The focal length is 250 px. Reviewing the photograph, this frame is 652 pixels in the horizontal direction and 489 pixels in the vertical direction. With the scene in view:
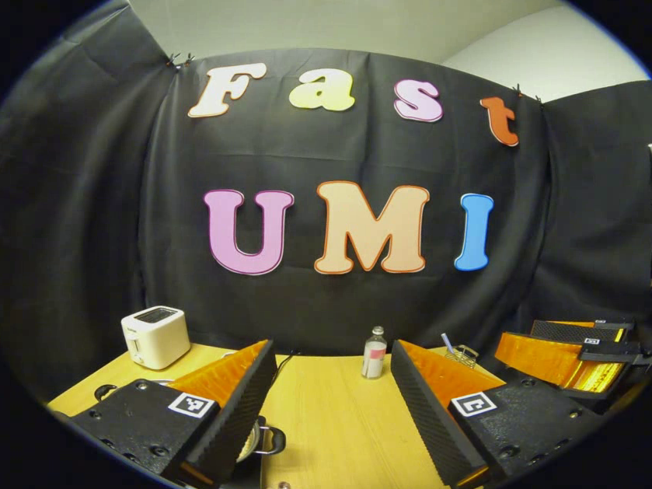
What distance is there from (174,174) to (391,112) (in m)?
0.797

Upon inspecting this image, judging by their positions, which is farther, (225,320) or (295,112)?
(225,320)

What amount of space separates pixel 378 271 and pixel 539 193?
70.1 cm

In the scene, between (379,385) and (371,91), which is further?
(371,91)

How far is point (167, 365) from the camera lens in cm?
52.7

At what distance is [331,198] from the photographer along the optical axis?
0.726 metres

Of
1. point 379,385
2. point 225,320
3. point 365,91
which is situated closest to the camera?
point 379,385

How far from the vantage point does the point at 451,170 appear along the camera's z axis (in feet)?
2.297

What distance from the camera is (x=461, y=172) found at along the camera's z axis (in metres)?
0.700

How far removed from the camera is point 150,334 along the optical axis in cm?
48.9

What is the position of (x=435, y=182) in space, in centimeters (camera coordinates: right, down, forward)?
(34.5, -22.1, 70.7)

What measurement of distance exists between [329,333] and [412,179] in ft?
2.036

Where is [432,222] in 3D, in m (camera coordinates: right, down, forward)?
(0.332, -0.075, 0.723)

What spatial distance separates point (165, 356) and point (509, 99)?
160.3 cm

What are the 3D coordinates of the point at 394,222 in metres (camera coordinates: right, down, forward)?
(0.202, -0.072, 0.714)

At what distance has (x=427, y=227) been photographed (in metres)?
0.725

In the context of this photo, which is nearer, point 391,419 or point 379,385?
point 391,419

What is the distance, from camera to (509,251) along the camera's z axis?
71.3 cm

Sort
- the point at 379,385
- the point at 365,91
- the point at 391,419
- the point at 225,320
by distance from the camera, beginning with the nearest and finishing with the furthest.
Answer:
the point at 391,419 < the point at 379,385 < the point at 365,91 < the point at 225,320

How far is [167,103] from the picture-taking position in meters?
0.706

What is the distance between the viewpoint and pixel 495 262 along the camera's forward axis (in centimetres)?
74.3

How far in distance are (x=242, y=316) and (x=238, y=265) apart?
203 millimetres

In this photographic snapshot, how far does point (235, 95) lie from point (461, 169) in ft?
2.790
